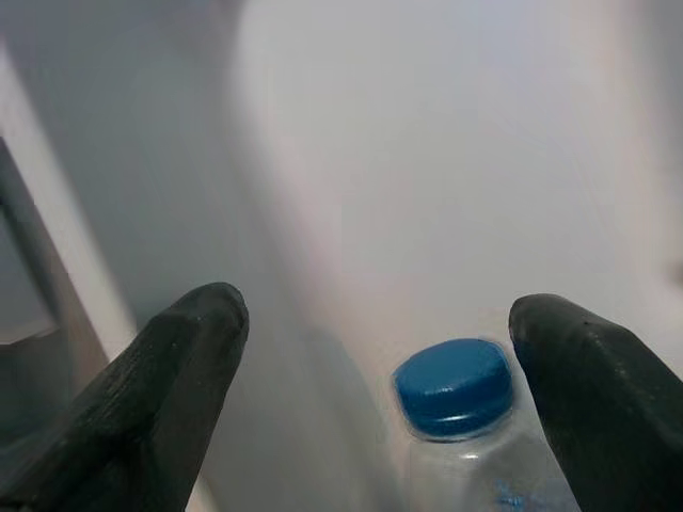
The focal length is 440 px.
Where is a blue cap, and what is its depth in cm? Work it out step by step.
Pixel: (455, 386)
Endpoints: (401, 408), (511, 372)
Span in the image = √((511 − 401)² + (408 − 372)²) = 116 px
True span ≈ 2.6 cm
Depth = focal length × true span / span in the image = 440 × 2.6 / 116 = 9.9 cm
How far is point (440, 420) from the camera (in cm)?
9.5
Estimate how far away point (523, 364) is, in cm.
9.4
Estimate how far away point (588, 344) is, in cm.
7.2
